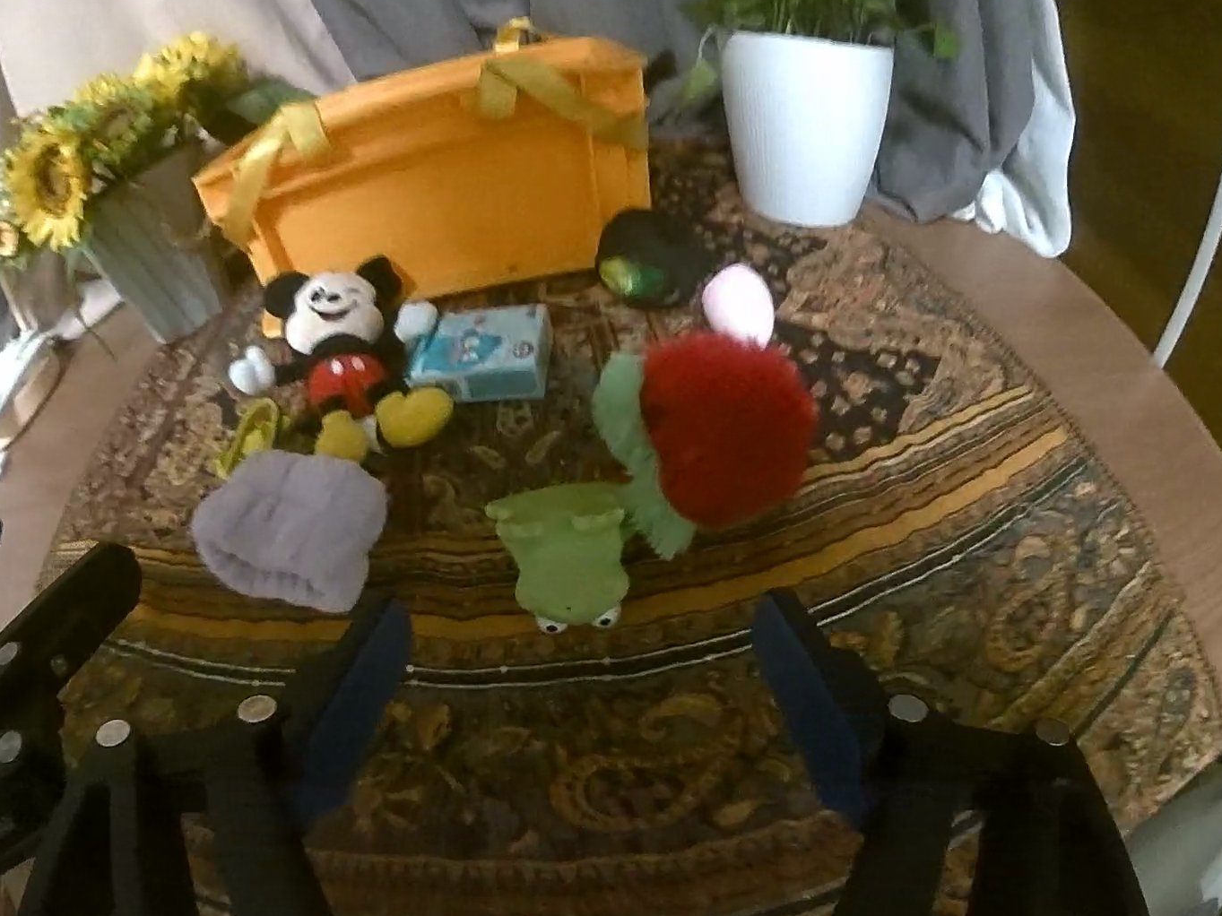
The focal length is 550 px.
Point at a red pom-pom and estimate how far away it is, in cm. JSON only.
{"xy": [730, 414], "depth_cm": 18.6}
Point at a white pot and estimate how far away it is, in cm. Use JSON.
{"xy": [804, 102], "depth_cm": 31.0}
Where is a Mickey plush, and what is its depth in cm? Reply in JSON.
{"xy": [346, 345], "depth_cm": 28.2}
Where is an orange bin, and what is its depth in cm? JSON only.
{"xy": [481, 171], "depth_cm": 30.1}
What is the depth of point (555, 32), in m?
0.38
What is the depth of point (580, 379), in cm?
29.3
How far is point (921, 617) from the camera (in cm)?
17.9
